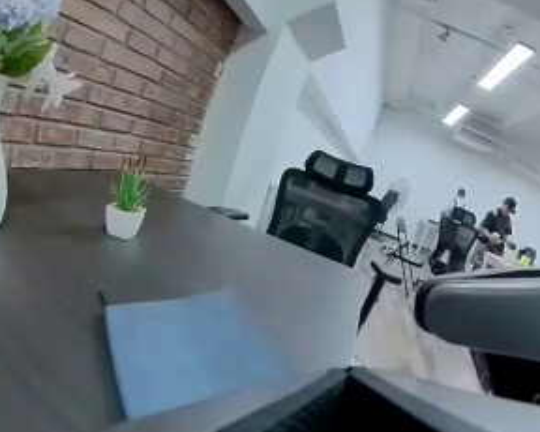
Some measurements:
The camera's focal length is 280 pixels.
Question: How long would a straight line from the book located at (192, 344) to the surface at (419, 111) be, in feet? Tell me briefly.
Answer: The distance is about 16.4 ft.

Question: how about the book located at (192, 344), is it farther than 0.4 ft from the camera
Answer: Yes.

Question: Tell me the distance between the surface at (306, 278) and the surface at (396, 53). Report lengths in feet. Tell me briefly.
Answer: They're about 14.3 ft apart.

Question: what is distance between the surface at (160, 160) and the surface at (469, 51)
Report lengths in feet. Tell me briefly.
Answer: Around 12.4 ft.

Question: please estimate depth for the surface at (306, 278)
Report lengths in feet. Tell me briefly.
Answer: Roughly 1.8 ft from the viewpoint.

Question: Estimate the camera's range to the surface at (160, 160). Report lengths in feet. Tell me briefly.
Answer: 3.5 ft or so.

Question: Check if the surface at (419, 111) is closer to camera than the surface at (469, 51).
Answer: No.

